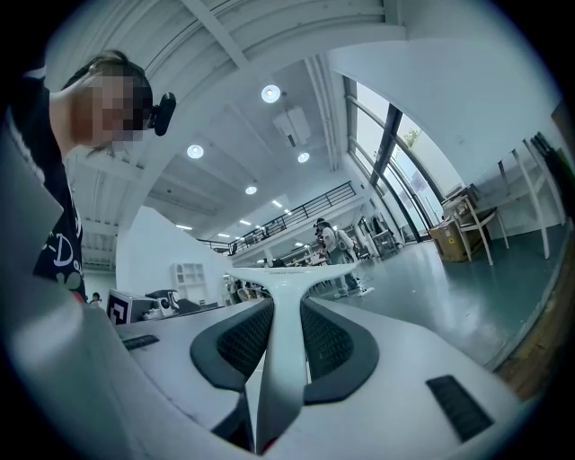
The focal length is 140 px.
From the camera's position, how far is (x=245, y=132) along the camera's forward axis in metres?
4.02

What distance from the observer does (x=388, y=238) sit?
360.1 cm

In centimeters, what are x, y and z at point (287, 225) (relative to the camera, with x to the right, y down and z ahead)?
(-7.0, -12.6, 666.4)

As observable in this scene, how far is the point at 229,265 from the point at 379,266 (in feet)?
17.47

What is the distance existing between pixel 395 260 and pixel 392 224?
1803mm

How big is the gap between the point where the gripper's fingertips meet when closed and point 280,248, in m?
6.83

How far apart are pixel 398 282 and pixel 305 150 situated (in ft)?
18.71

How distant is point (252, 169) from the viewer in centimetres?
563.6

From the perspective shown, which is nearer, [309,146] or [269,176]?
[309,146]

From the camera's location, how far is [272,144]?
15.664 feet

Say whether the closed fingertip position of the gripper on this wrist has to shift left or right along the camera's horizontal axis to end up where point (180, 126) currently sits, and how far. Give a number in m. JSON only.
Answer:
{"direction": "left", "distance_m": 1.111}

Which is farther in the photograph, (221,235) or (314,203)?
(221,235)

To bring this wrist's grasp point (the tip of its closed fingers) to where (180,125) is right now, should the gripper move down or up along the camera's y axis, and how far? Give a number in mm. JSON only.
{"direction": "up", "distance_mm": 1110}

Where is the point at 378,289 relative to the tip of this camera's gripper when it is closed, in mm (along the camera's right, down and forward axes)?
(1343, 869, 1571)

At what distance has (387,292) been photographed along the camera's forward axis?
1446 millimetres

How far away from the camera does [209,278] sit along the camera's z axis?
3821 millimetres

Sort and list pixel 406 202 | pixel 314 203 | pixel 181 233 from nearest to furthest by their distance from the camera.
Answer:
1. pixel 406 202
2. pixel 181 233
3. pixel 314 203

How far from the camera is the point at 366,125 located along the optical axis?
9.654 ft

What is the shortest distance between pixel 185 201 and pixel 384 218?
28.804 ft

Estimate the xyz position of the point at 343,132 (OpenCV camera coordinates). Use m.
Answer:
(2.020, -3.485, 4.141)

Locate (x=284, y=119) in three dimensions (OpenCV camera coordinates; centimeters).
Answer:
(-13.3, -348.8, 368.8)

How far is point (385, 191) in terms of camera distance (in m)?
3.93

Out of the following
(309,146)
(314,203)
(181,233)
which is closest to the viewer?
(181,233)

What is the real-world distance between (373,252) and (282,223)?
4493 mm

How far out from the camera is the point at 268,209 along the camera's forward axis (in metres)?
7.11

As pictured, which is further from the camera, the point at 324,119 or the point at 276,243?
the point at 276,243

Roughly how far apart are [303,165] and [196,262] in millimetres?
6101
